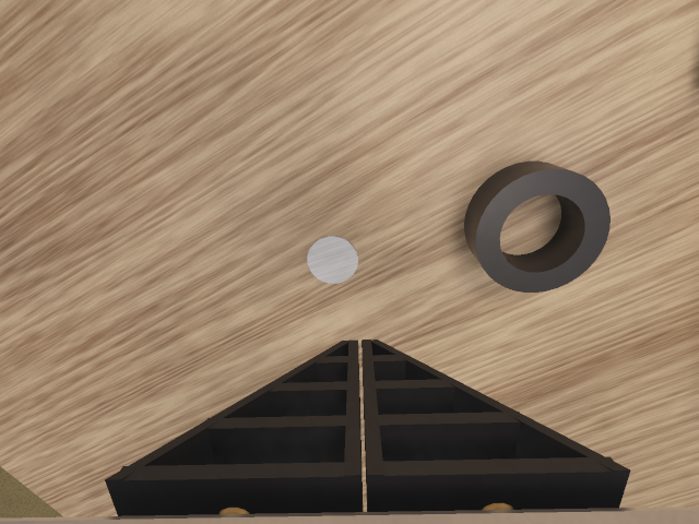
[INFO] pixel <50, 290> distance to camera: 188 mm.
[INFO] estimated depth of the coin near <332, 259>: 175 mm.
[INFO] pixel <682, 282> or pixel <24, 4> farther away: Pixel <682, 282>.
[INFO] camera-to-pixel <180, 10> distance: 140 mm.
